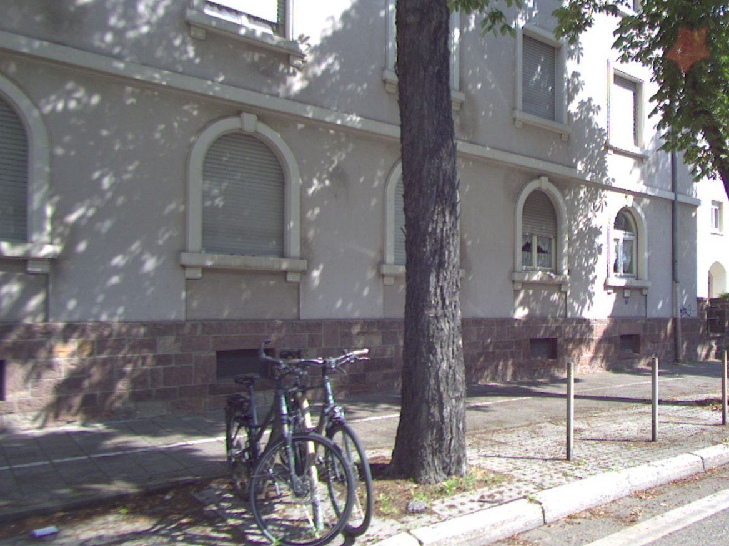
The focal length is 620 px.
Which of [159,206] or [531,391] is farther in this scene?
[531,391]

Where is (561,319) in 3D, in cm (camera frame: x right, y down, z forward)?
(400, 91, 1214)

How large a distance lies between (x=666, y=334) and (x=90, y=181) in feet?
41.0

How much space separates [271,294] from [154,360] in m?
1.75

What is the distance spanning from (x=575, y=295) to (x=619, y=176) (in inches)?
118

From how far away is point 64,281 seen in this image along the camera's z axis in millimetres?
7520

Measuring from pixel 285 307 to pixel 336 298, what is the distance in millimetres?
823

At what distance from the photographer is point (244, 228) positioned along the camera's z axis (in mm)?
8815

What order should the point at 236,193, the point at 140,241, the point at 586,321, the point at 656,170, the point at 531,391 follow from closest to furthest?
the point at 140,241, the point at 236,193, the point at 531,391, the point at 586,321, the point at 656,170

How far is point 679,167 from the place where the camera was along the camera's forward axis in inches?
583

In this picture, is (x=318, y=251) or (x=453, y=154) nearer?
(x=453, y=154)

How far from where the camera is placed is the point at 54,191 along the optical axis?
7.51 meters

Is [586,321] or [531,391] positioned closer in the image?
[531,391]

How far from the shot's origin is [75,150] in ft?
25.0

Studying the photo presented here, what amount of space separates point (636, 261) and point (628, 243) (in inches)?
17.8

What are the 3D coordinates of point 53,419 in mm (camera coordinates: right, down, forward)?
(-3406, 1573, 7335)

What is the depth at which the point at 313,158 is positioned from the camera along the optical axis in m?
9.29

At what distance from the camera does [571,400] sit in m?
8.86

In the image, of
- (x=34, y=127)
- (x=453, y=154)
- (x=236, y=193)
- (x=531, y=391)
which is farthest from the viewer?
(x=531, y=391)

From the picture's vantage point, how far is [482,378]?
35.7 ft

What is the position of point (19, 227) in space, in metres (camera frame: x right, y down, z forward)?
(-3.76, -0.47, 7.43)

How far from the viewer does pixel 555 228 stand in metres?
12.3

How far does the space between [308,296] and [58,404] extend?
11.0ft
